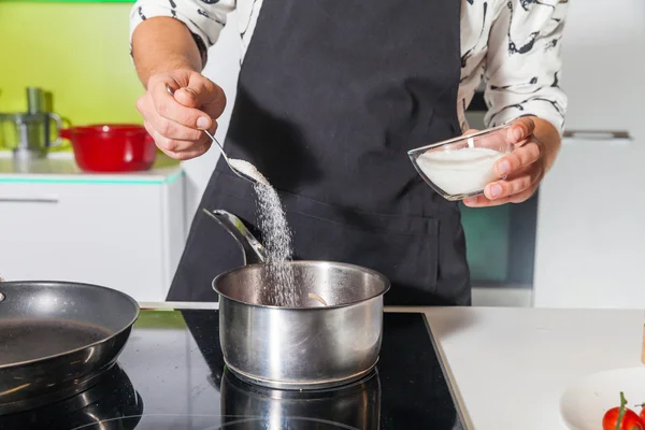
(1) distance camera the spoon
Report lengths in meters.
Solution: 1.33 m
(2) Guess how far the stainless steel saucepan is from the lens. Report lengths in meters.
Solution: 1.08 m
(3) Estimate the true distance between the surface at (313, 215) and the surface at (350, 170). Report lengths in meters.
Solution: 0.07 m
(4) How far off is the glass bowl from whoever took this picture? Report lengths in meters.
Solution: 1.21 m
(5) What's the depth of the surface at (441, 27) in this frame? Report lengths in meters.
Solution: 1.42 m
(6) How far does the camera sit from the saucepan rim at (307, 262)? Report lengths in meters.
Solution: 1.25 m
(7) At what distance from the camera does the surface at (282, 286) appear? Report lengths in meters.
Solution: 1.26 m
